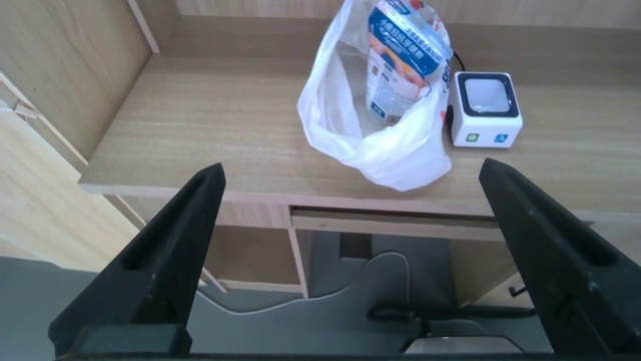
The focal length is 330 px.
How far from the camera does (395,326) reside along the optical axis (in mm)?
1055

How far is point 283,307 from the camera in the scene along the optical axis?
1.088 m

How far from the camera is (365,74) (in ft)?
2.053

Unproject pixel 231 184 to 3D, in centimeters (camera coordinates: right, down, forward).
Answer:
(-13.4, -0.6, 49.3)

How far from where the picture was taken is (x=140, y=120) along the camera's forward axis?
566mm

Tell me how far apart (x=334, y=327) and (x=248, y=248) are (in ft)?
1.217

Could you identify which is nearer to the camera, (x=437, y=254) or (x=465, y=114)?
(x=465, y=114)

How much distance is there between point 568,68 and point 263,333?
104.9 cm

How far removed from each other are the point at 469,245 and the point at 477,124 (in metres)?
0.631

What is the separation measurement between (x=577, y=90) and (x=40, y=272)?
1.688 metres

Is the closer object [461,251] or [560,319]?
[560,319]

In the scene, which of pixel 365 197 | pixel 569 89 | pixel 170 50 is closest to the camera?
pixel 365 197

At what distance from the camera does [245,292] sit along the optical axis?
111.6 cm

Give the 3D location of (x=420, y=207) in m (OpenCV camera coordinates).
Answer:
(0.145, 0.028, 0.487)

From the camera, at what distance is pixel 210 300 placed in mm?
1103

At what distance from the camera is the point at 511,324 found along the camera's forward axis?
1.077 m

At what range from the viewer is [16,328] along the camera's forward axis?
42.63 inches

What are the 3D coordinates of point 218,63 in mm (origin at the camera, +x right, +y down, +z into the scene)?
(-206, -248, 656)

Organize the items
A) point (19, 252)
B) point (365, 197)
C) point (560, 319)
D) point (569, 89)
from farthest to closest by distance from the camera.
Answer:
point (19, 252) > point (569, 89) > point (365, 197) > point (560, 319)

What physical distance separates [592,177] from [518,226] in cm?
53.7

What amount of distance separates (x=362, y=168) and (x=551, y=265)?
0.351 metres

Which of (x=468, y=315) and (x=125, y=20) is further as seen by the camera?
(x=468, y=315)

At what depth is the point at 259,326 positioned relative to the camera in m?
1.058
